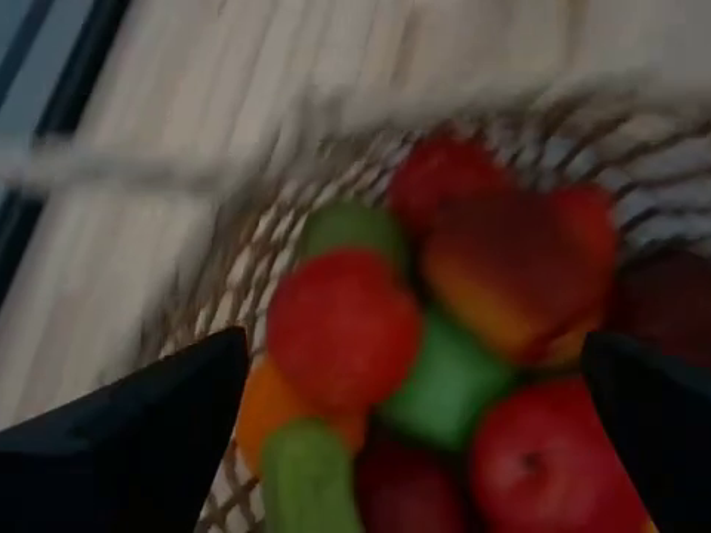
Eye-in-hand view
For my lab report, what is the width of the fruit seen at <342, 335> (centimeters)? 6.5 cm
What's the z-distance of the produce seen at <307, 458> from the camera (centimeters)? 21.3 cm
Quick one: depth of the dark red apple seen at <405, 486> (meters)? 0.236 m
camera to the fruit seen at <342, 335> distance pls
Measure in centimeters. 20.2 cm
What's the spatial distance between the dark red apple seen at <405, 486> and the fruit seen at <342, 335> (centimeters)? 9.1 cm
